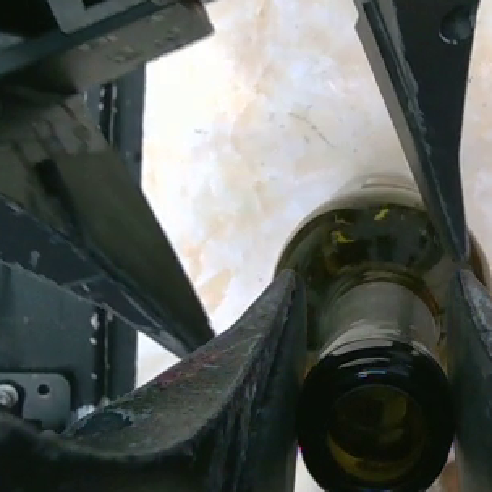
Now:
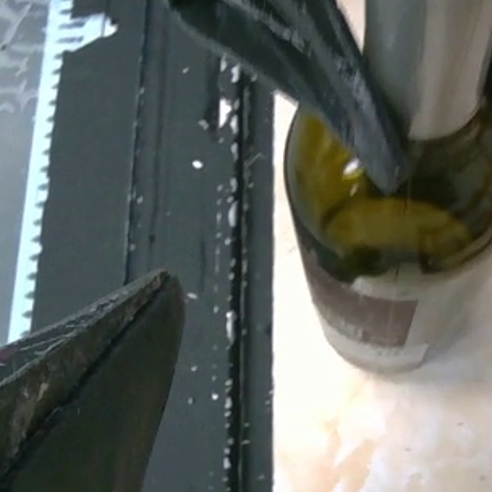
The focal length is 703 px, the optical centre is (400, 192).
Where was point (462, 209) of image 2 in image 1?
moved
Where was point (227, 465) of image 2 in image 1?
hidden
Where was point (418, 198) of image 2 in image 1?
moved
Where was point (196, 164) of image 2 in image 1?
out of view
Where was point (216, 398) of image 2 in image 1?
hidden
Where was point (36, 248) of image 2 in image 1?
out of view
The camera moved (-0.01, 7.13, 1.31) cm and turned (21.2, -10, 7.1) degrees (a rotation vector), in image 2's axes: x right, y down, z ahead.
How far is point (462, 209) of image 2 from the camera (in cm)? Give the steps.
Same point in image 1: it moved, so can't triangulate
Depth ≈ 18.3 cm
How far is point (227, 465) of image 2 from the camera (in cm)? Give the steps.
Same point in image 1: hidden, so can't triangulate
Depth ≈ 35.8 cm
